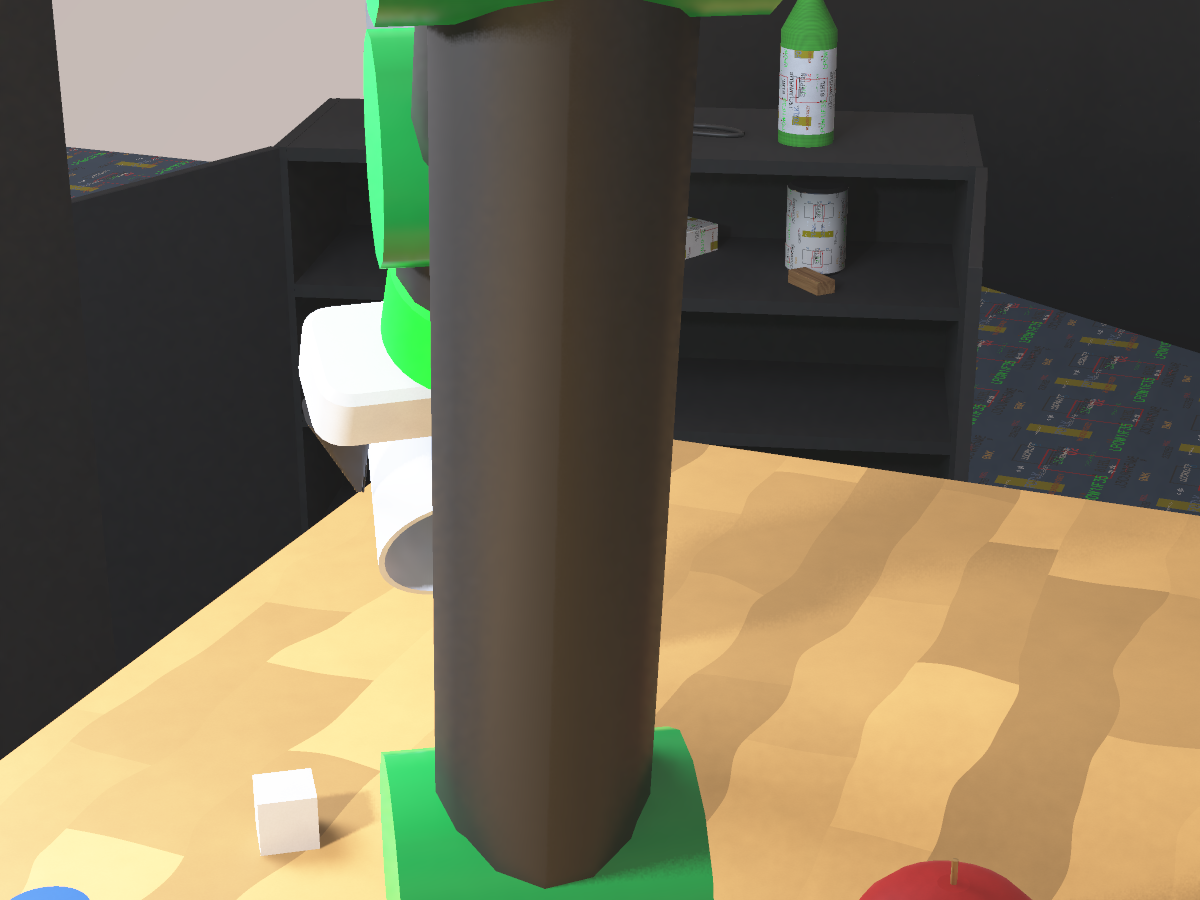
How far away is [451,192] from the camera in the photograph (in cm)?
54.2

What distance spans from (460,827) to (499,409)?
16.3 centimetres

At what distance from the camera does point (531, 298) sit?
546 millimetres

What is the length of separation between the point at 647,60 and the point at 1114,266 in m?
4.204

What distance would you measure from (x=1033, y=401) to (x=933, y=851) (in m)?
3.307

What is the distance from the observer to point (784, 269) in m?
2.588

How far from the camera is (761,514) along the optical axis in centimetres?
129.4

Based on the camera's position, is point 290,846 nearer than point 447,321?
No

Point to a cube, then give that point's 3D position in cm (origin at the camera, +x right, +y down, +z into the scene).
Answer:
(286, 811), at (-14.0, 16.1, 92.9)

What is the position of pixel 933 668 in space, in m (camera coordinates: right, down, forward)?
(0.177, 0.116, 1.102)

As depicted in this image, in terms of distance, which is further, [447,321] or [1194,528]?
[1194,528]

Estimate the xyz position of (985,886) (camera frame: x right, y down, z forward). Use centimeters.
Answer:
(14.4, 16.3, 77.5)

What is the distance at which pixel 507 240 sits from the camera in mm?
538

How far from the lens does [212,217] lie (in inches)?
94.73

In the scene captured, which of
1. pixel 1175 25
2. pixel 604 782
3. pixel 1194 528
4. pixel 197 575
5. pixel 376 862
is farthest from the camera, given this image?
pixel 1175 25

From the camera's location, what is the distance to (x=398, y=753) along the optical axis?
70.0cm

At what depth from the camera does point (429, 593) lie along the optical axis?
3.284 feet

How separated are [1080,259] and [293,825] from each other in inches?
154.90
